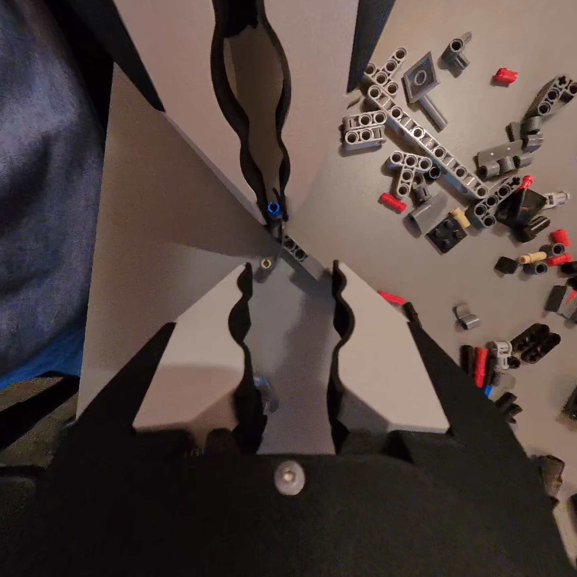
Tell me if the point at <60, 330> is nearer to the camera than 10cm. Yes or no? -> no
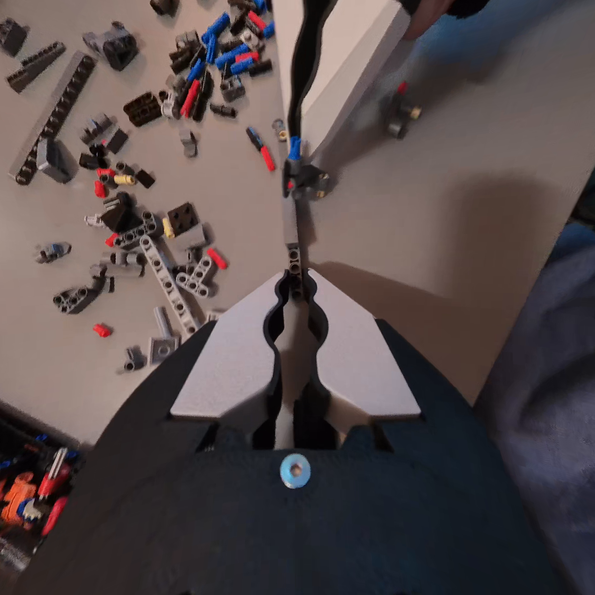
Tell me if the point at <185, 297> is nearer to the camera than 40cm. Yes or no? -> yes
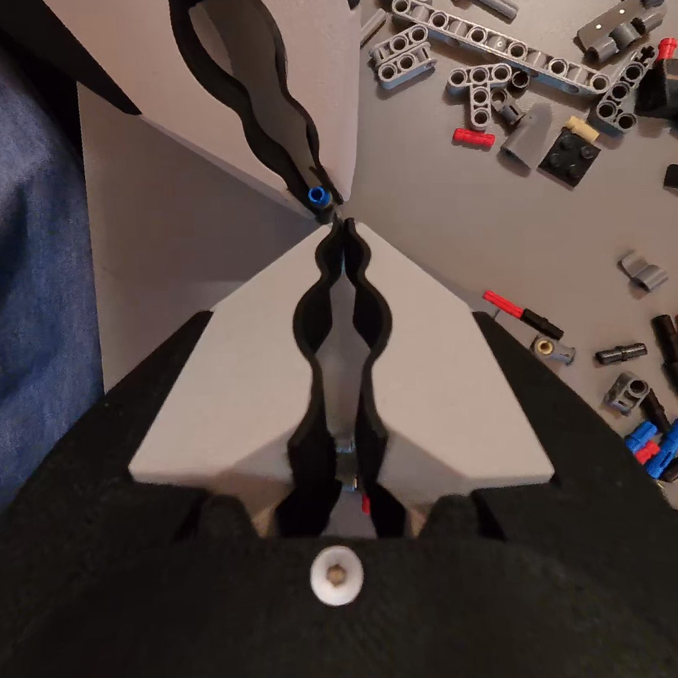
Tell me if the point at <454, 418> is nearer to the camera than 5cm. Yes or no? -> no
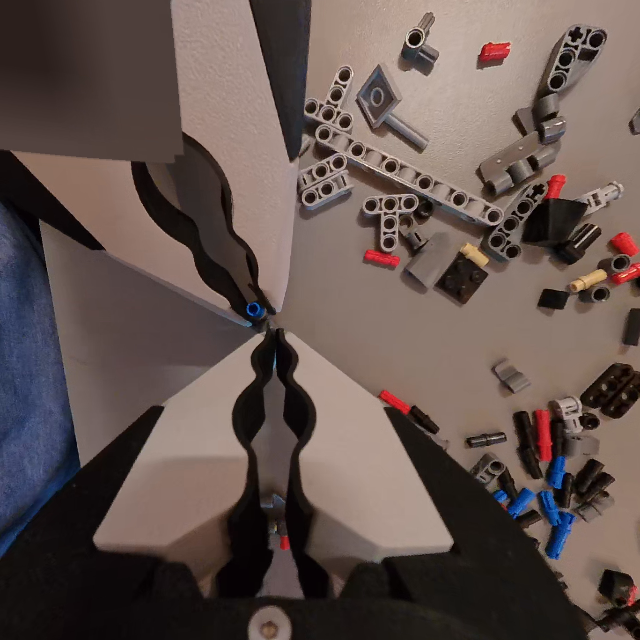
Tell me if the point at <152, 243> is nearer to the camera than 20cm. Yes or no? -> yes
